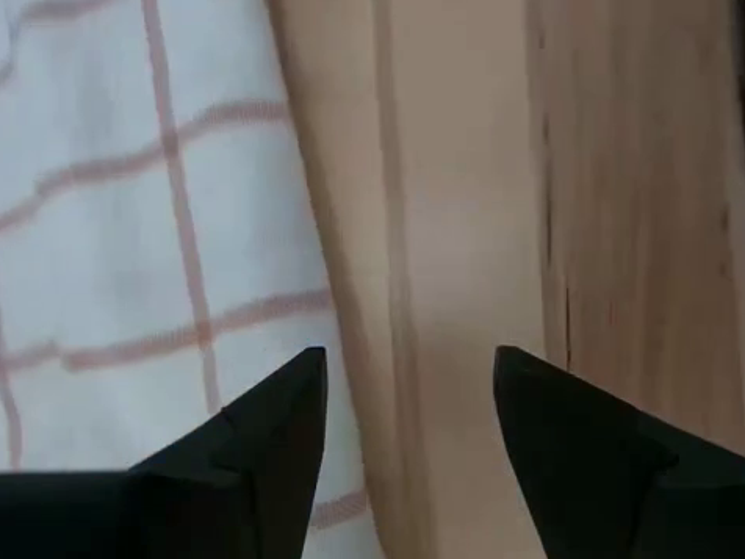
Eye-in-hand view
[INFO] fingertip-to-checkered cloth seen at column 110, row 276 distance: 13.2 cm
